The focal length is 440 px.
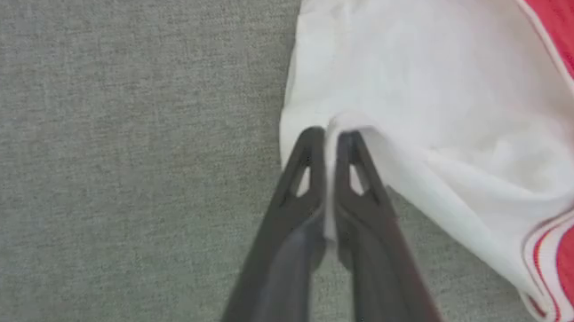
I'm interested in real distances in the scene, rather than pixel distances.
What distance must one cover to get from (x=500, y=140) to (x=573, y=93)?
1.21 inches

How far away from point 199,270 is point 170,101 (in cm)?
5.9

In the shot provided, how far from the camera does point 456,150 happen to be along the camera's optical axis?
5.80 inches

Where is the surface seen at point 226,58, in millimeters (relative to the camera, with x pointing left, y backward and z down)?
(21, -151, -36)

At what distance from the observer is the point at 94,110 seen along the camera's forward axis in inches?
5.92

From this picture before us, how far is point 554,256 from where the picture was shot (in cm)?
15.1

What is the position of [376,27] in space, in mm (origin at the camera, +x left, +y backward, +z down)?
(-31, -142, -46)

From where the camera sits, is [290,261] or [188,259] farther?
[188,259]

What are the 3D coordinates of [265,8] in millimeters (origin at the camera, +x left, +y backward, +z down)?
(8, -151, -55)

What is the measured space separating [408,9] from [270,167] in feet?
0.242

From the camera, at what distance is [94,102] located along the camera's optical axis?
15.0 cm

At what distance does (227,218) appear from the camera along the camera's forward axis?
155 millimetres

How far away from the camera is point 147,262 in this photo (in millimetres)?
155

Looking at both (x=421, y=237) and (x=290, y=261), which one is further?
(x=421, y=237)

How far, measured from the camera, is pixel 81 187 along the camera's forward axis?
5.98 inches

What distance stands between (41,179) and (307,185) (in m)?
0.105

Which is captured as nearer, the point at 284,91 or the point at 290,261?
the point at 290,261

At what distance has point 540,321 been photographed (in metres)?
0.155

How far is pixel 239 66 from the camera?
0.497 ft

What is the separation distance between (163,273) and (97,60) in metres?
0.077

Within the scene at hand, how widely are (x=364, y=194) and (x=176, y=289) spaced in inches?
3.76
